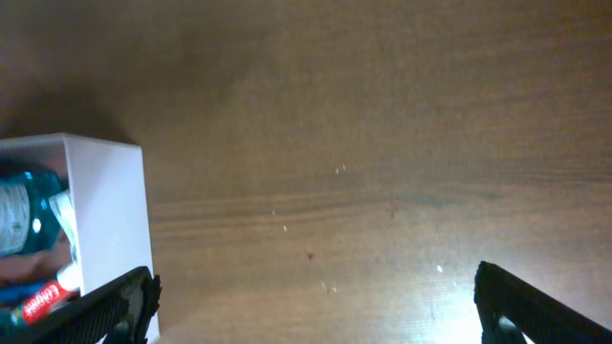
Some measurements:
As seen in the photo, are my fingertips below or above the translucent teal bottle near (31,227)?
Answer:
below
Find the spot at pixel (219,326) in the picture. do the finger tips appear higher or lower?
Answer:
higher
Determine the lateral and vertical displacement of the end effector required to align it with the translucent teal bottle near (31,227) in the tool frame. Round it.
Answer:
25 cm to the left, 9 cm down
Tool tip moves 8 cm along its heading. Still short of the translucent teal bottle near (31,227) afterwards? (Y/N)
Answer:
Y
